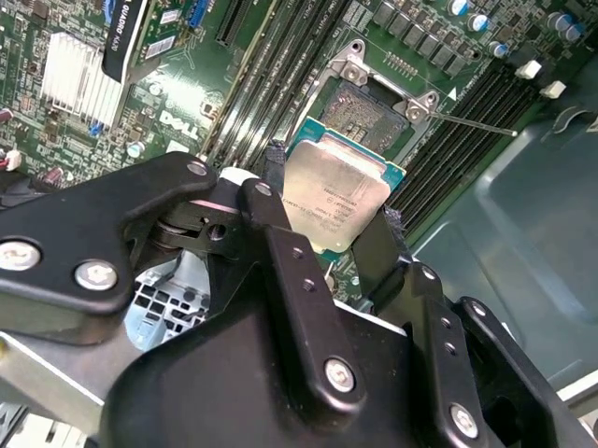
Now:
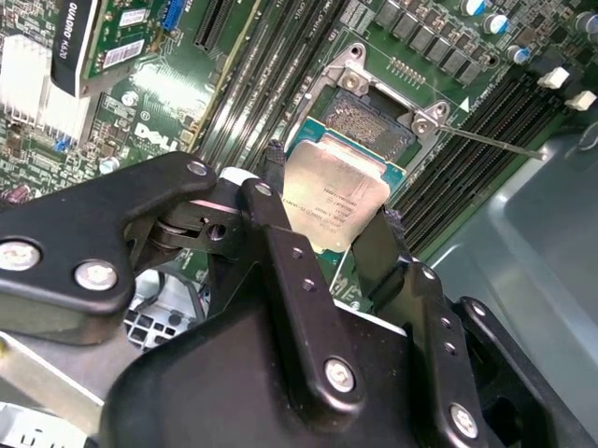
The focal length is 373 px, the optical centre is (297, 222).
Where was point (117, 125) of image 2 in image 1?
[144, 113]
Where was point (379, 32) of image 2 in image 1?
[377, 29]
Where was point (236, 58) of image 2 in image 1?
[253, 52]
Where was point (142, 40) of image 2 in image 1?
[173, 36]
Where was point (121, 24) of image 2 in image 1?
[161, 22]
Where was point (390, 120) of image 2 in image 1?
[386, 108]
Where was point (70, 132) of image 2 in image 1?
[102, 118]
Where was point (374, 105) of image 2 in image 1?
[372, 94]
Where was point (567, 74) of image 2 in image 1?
[540, 66]
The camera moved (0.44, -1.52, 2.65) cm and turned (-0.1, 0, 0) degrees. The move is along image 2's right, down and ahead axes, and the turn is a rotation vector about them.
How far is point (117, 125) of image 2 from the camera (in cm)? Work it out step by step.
In image 1: (144, 113)
Lens distortion: small
Corrected for the turn = (144, 113) rotated by (0.1, 0, 0) degrees = (144, 112)
Parallax in x = 144 - 117 = 27 px
Pixels from centre = 144 - 297 = -153 px
Depth = (focal length * move right - pixels from centre * move ahead) / parallax = (373 * 0.44 - (-153) * 2.65) / 27 = (164.12 - (-405.45)) / 27 = 569.57 / 27 = 21.1 cm
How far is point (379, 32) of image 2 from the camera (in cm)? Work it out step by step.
In image 1: (377, 29)
Lens distortion: small
Corrected for the turn = (377, 29) rotated by (0.1, 0, 0) degrees = (377, 28)
Parallax in y = 28 - 32 = -4 px, too small to triangulate
Estimated depth ~ 18.0 cm
